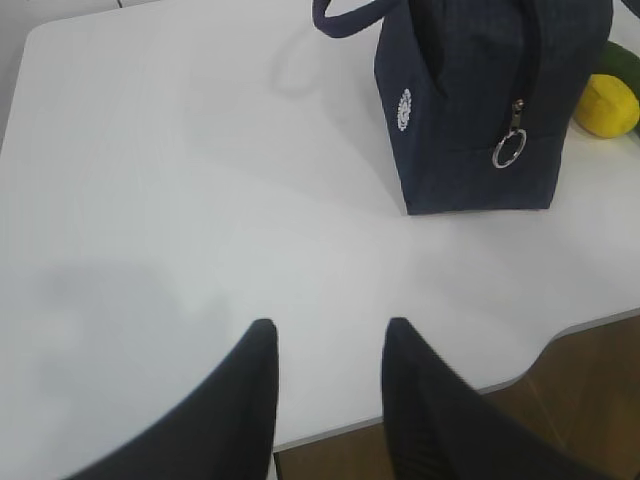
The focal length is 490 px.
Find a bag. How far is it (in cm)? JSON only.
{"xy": [481, 79], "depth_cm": 30.8}
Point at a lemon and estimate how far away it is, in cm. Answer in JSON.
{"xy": [607, 112], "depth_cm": 44.4}
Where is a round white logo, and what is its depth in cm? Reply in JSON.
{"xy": [405, 102], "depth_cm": 40.7}
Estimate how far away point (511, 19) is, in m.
0.29
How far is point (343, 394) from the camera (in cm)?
33.8
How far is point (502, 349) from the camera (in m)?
0.35
